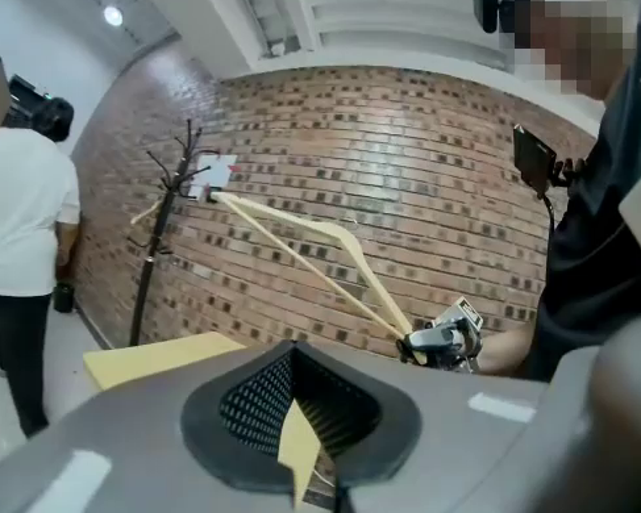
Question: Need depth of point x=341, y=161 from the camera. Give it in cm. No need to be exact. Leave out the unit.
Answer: 88

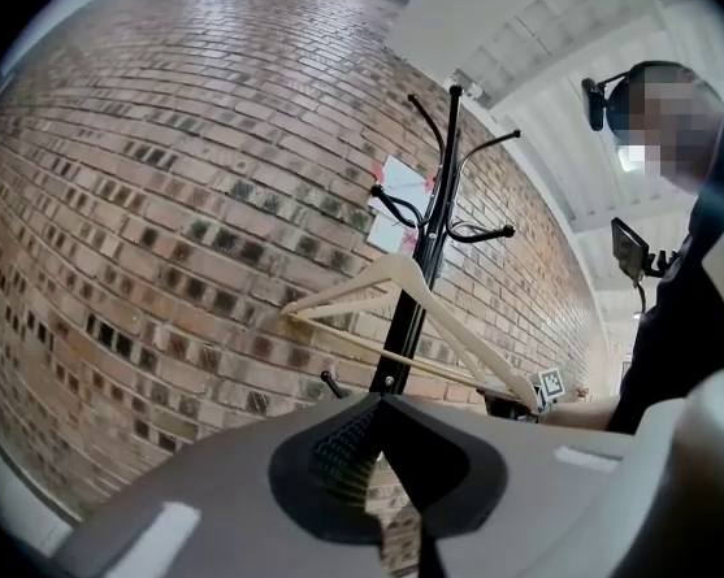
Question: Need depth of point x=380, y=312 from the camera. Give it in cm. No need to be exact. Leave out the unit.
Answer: 49

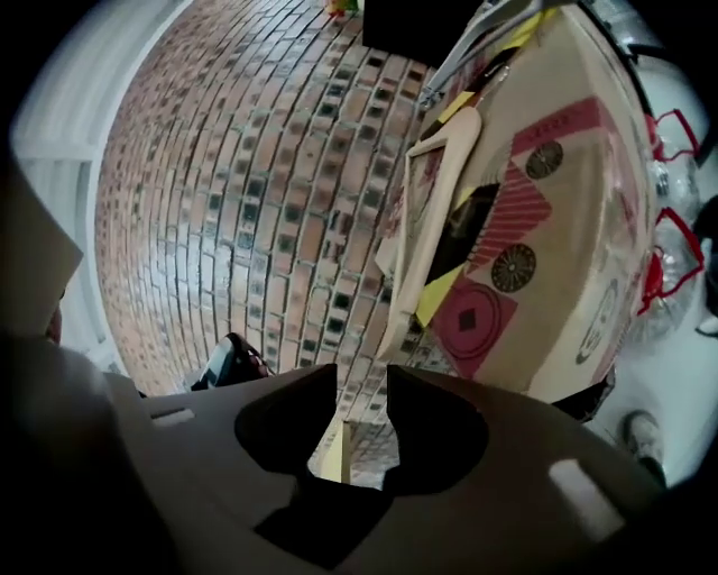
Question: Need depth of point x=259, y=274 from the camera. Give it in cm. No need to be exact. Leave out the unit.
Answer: 42

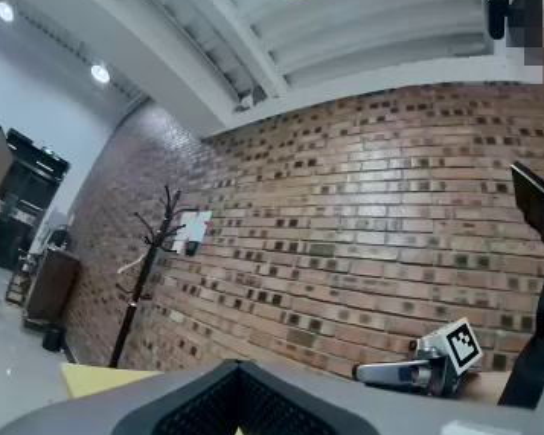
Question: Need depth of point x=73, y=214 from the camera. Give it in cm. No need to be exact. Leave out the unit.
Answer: 390

